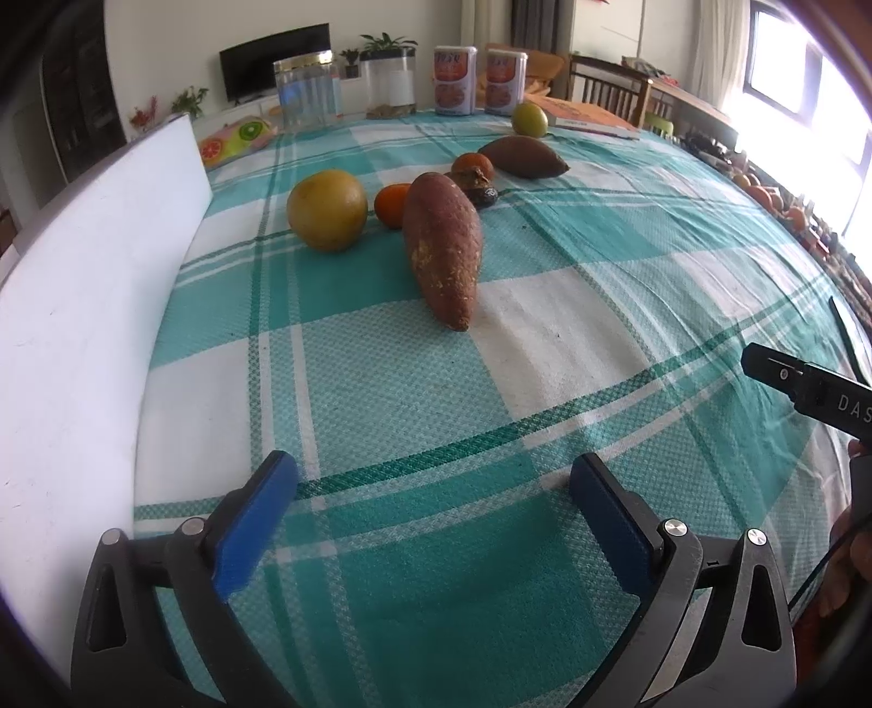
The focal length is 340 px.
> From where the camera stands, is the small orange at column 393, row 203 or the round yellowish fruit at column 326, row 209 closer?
The round yellowish fruit.
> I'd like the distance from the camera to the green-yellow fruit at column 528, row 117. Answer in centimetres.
Approx. 33.1 centimetres.
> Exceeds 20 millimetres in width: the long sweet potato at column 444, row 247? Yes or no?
Yes.
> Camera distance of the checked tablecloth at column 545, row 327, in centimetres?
Approx. 15.1 centimetres.
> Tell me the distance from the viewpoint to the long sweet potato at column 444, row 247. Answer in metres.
Approx. 0.144 metres.
